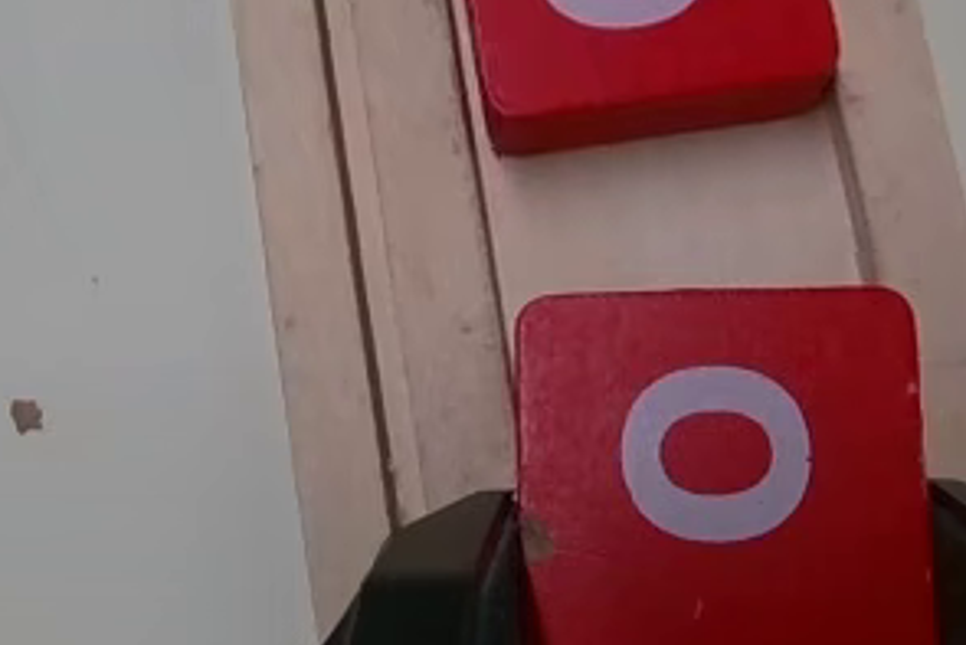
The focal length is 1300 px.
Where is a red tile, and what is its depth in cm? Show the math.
Pixel: (722, 492)
Endpoints: (518, 501), (924, 487)
Size in the image = sqrt((924 - 518)**2 + (501 - 487)**2) = 406 px
Physical size ~ 2.9 cm
Distance = focal length * physical size / size in the image = 1300 * 2.9 / 406 = 9.3 cm
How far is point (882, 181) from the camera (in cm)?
12.6
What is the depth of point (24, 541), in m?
0.128
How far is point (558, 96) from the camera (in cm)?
11.1
